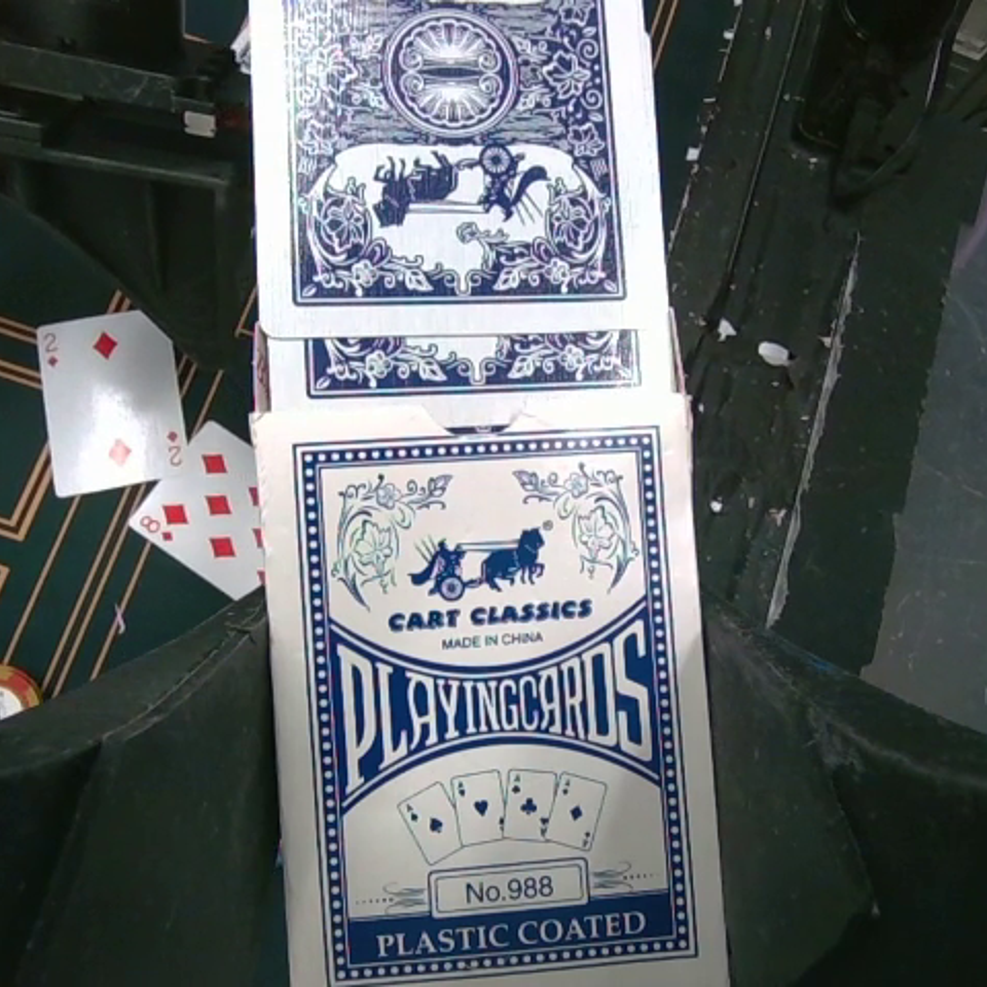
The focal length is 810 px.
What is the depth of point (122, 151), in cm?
24.7
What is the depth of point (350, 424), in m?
0.120
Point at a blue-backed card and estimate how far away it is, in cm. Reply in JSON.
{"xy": [459, 153], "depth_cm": 12.8}
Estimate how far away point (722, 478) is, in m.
0.416
